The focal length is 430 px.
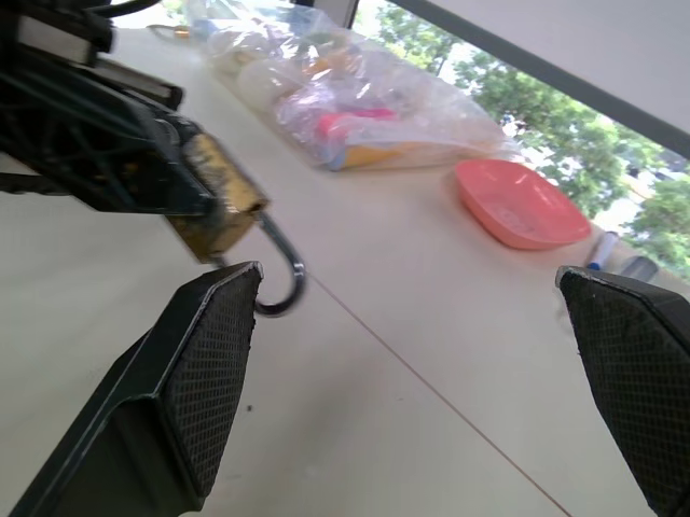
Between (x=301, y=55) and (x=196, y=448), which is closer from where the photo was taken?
(x=196, y=448)

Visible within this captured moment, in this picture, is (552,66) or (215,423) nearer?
(215,423)

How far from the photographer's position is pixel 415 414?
27.3 cm

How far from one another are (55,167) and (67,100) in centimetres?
1.6

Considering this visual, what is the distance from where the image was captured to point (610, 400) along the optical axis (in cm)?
7.8

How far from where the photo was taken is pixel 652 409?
0.221 ft

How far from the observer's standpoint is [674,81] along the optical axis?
21.73 inches

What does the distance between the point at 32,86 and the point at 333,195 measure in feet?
1.139

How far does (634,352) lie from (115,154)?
0.114 meters

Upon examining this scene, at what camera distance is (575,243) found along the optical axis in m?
0.512

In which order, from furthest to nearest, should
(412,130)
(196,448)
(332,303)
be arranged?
(412,130) > (332,303) > (196,448)

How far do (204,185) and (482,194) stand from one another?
44.9 centimetres

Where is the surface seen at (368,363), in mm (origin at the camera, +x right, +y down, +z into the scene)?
(20, 72, 291)

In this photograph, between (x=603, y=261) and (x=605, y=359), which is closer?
(x=605, y=359)

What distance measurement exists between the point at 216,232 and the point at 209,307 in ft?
0.126

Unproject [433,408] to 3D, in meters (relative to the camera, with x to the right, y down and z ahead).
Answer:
(0.062, 0.099, 0.279)

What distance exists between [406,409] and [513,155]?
0.468m

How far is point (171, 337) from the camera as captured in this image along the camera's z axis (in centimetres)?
6.5

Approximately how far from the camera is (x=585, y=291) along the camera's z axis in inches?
3.45

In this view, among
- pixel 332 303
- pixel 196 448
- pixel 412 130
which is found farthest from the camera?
pixel 412 130

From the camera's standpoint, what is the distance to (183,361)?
6.2cm

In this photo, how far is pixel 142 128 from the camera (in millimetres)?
99

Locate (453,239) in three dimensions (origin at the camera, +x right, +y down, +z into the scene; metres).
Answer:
(0.119, -0.019, 0.447)
